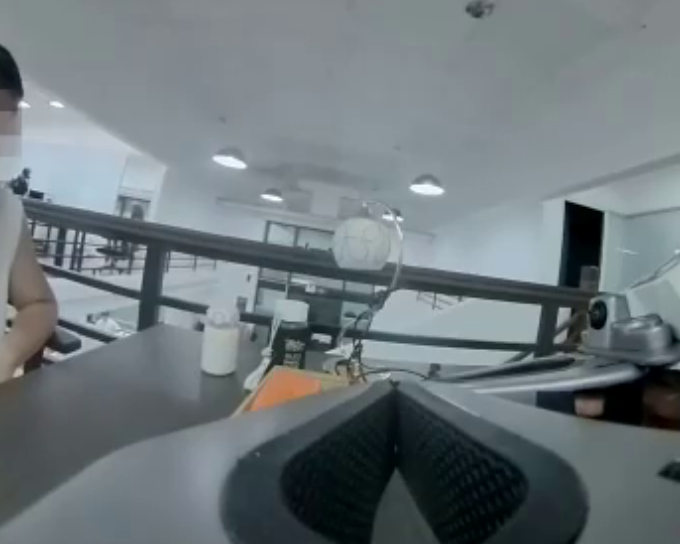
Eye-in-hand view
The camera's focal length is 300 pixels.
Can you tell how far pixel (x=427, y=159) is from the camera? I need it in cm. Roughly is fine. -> About 471 cm.
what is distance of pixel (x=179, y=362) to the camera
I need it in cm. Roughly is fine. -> About 60 cm.
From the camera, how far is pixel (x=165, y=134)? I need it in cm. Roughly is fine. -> About 453 cm.
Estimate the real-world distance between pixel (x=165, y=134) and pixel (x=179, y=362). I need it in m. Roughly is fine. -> About 5.33 m.
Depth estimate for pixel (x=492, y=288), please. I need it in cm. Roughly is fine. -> About 94 cm.
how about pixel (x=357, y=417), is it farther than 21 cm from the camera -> Nope.
